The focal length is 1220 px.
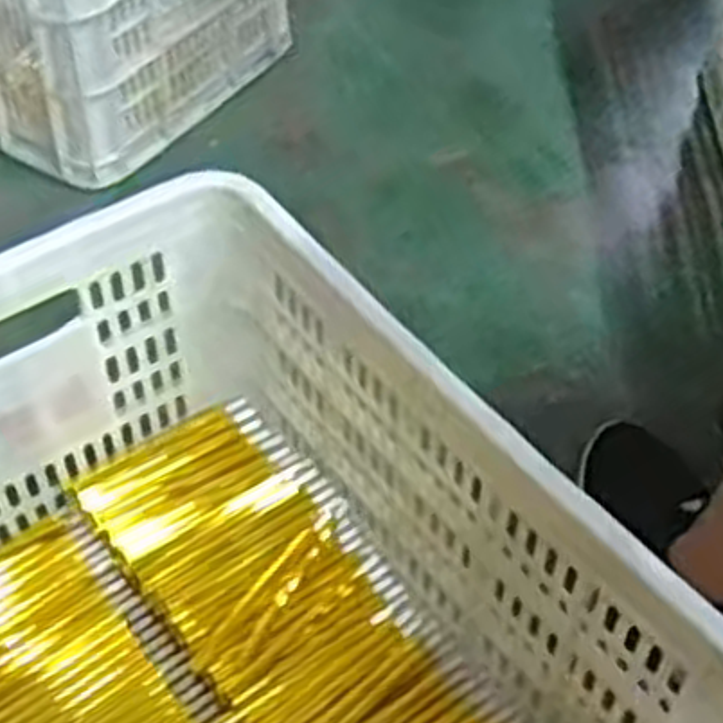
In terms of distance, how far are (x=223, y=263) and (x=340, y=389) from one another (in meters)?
0.132

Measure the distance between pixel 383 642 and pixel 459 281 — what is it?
1.340 feet

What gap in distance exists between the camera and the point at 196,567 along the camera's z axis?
46.37 inches

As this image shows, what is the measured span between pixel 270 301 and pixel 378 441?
0.132 m

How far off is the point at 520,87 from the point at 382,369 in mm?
743

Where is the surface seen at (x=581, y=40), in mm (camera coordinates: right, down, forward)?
(264, -382, 1480)

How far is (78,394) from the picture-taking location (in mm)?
896

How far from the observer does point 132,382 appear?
92.1cm

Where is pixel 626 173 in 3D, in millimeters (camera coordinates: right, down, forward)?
(283, -199, 1310)

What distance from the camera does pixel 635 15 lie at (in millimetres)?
1510

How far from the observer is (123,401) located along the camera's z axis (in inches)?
36.63

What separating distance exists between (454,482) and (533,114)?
73.3cm

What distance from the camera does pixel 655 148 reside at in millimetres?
1337

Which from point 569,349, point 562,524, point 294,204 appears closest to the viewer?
point 562,524

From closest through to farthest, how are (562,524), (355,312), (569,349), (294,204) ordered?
(562,524) → (355,312) → (569,349) → (294,204)

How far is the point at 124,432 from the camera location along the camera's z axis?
3.143ft

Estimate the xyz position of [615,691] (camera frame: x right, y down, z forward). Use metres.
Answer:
(0.151, 0.196, 0.712)

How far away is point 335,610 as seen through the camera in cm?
93.8

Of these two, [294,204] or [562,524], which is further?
[294,204]

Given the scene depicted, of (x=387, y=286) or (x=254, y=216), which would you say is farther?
(x=387, y=286)

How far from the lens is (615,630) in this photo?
2.270 ft

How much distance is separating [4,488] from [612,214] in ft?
2.239

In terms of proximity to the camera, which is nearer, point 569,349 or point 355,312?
point 355,312
